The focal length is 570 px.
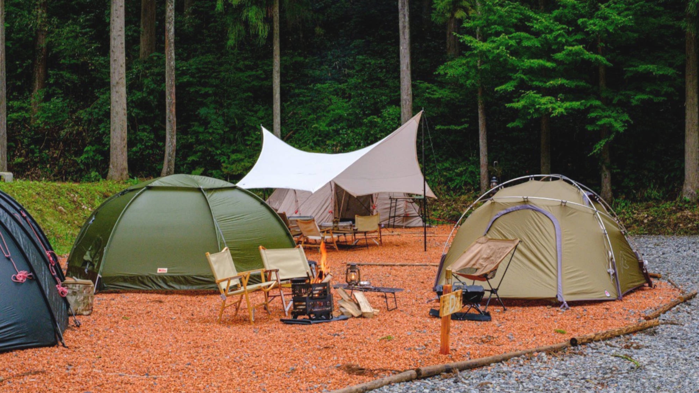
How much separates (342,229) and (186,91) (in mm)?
10807

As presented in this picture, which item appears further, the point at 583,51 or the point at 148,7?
the point at 148,7

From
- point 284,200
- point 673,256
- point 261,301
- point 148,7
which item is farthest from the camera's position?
point 148,7

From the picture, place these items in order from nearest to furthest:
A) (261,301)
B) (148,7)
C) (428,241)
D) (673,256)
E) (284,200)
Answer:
(261,301) < (673,256) < (428,241) < (284,200) < (148,7)

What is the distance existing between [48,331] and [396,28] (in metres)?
19.4

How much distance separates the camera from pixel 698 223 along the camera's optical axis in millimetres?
12242

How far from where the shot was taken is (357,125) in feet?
59.5

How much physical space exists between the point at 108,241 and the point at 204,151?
11.4m

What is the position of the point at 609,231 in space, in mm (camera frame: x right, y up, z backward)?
(3062, -411, -6730)

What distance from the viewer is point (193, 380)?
12.4ft

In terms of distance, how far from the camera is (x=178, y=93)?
1933 centimetres

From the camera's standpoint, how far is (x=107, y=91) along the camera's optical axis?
1819cm

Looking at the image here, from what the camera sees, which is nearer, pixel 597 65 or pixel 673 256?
pixel 673 256

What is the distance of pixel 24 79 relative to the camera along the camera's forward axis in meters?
18.8

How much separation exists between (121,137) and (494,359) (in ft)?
38.2

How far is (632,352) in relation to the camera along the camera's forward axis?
14.8 ft

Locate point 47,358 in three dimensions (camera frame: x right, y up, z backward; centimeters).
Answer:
(-223, -120, -423)

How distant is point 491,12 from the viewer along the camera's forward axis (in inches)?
577

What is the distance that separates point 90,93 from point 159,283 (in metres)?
13.9

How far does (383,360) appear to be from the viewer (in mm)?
4211

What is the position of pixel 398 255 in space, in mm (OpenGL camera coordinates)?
(853, -1020, -9922)

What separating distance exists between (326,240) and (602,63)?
796 centimetres

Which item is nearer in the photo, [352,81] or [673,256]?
[673,256]
